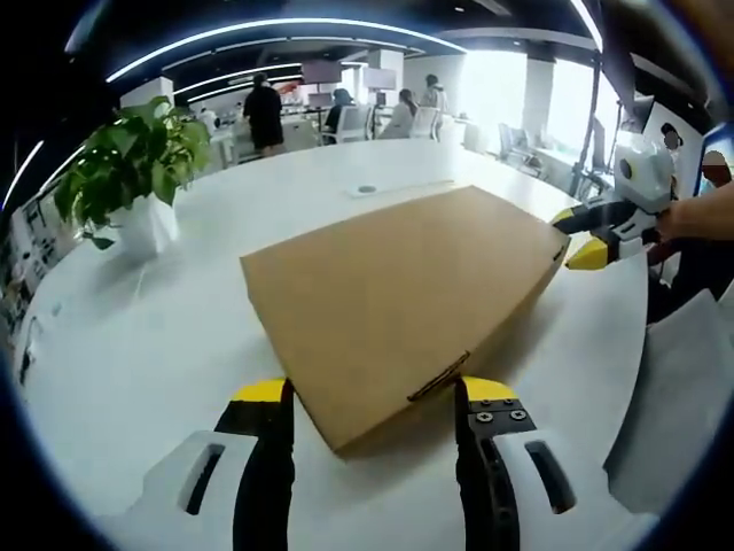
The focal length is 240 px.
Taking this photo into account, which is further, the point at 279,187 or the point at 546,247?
the point at 279,187

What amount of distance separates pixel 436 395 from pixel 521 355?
0.504 ft

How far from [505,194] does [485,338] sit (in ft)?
1.844

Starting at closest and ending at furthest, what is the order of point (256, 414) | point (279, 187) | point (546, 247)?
point (256, 414) < point (546, 247) < point (279, 187)

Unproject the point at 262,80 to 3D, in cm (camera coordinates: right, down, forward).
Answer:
(-121.4, -204.9, 174.9)

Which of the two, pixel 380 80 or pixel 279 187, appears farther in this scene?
pixel 380 80

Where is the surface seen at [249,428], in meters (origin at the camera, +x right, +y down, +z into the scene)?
(-0.045, 0.055, 0.065)

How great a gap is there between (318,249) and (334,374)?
0.092 metres

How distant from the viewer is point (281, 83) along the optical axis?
14.171ft

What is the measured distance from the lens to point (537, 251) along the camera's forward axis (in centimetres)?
17.6

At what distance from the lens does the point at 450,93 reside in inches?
167.68

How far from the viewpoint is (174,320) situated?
224 millimetres

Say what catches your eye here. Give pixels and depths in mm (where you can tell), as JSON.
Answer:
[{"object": "white counter", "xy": [149, 344]}, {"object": "shoe box", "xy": [400, 304], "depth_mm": 130}, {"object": "potted plant", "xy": [125, 172]}]

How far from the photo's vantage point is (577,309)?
0.811 ft

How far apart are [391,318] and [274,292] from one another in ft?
0.229

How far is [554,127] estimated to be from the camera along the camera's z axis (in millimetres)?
2988

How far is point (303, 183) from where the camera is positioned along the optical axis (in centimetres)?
55.9

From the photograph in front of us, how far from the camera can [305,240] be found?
0.172 metres
